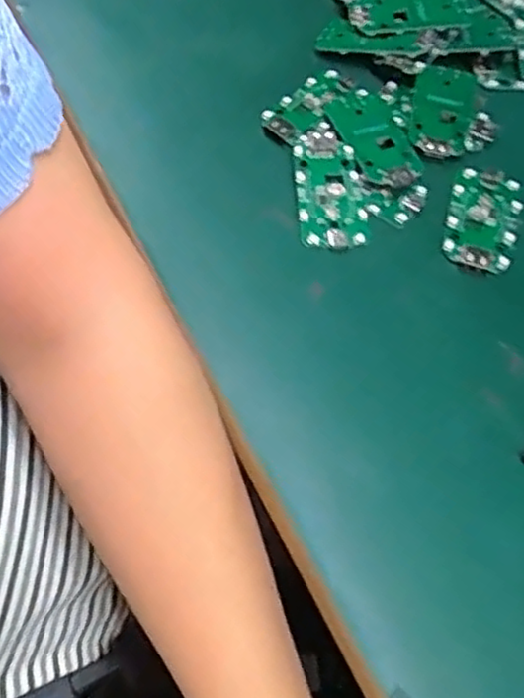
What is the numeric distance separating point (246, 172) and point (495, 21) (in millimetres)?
186

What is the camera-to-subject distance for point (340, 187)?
0.33m

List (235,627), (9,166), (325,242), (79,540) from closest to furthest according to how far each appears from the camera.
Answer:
(9,166)
(235,627)
(325,242)
(79,540)

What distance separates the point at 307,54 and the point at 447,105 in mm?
83

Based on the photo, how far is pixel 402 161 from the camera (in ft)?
1.11

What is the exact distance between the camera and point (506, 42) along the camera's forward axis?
38.7 cm

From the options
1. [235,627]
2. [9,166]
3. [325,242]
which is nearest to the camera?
[9,166]

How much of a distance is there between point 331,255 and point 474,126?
11.2 centimetres

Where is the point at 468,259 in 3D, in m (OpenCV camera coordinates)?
(0.092, -0.041, 0.316)

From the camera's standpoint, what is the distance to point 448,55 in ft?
1.23

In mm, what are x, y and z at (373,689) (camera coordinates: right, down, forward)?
(36, 113, 237)

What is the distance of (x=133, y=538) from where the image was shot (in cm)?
25.3

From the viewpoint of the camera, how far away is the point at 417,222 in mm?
330

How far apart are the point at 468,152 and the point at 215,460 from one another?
208 millimetres

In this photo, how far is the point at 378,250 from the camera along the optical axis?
12.69 inches

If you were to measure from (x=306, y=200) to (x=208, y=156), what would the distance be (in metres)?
0.06

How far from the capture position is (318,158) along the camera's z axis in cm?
33.5

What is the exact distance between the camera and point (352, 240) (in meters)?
0.32

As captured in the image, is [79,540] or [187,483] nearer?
[187,483]

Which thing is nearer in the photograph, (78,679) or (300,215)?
(300,215)

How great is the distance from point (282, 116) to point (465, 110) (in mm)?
96

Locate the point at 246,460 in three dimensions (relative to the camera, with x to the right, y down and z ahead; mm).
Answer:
(-6, 43, 268)

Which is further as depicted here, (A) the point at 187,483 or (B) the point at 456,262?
(B) the point at 456,262
